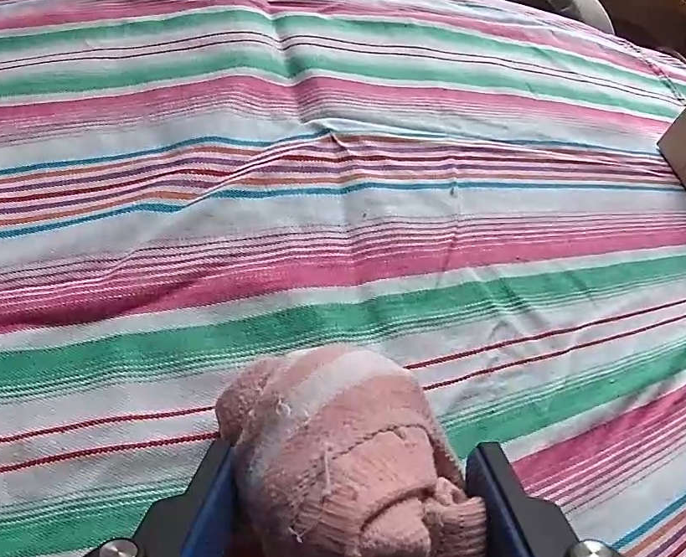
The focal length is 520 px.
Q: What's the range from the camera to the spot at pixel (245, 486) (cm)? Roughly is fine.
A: approx. 10 centimetres
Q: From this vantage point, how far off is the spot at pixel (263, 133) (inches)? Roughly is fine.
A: approx. 8 inches
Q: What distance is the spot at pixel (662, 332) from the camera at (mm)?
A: approx. 188 millimetres
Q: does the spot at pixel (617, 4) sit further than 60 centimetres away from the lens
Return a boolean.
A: true
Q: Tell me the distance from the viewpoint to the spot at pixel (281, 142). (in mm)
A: approx. 193 millimetres
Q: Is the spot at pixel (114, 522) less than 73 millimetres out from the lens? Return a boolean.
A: false
